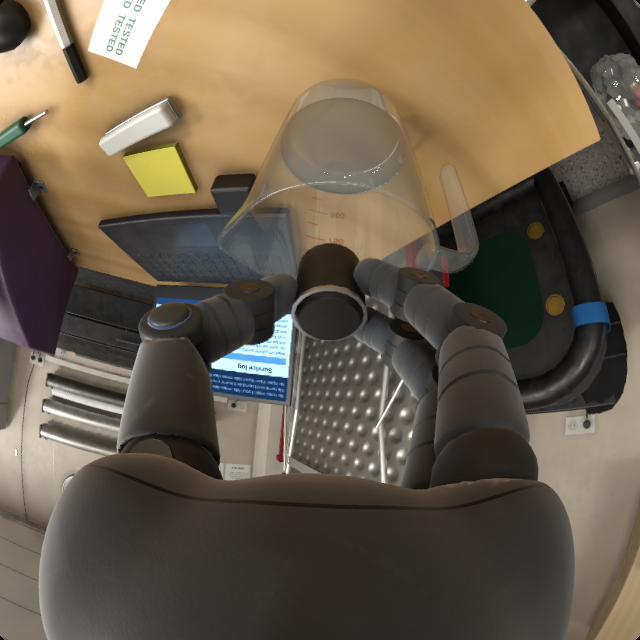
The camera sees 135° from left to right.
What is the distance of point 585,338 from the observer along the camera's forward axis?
0.549m

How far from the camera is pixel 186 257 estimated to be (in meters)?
0.425

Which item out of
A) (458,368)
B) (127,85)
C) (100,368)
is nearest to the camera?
(458,368)

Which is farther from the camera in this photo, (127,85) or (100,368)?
(100,368)

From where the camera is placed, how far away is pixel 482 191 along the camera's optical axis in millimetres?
245

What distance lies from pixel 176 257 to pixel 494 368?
488 mm

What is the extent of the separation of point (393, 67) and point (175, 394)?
243mm

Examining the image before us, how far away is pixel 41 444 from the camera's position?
106.4cm

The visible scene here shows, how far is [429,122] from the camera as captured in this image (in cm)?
18.1

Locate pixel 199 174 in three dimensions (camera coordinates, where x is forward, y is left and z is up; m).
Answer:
(0.263, 0.141, 0.170)

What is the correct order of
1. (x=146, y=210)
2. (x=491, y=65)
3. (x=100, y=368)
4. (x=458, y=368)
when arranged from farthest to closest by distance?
1. (x=100, y=368)
2. (x=146, y=210)
3. (x=491, y=65)
4. (x=458, y=368)

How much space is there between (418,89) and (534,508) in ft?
0.830

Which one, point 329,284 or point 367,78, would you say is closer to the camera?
point 329,284

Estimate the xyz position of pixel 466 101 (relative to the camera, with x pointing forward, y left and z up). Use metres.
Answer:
(0.150, -0.122, 0.182)

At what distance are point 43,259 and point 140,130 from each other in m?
0.382

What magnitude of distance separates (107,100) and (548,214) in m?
1.241

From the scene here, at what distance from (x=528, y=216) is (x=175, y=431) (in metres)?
1.282

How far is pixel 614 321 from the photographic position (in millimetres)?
581

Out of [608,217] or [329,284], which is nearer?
[329,284]

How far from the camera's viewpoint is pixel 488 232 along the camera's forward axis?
1023 mm

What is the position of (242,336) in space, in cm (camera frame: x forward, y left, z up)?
(11.3, 3.3, -0.7)

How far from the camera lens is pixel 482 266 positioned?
1032mm

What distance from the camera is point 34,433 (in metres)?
1.052
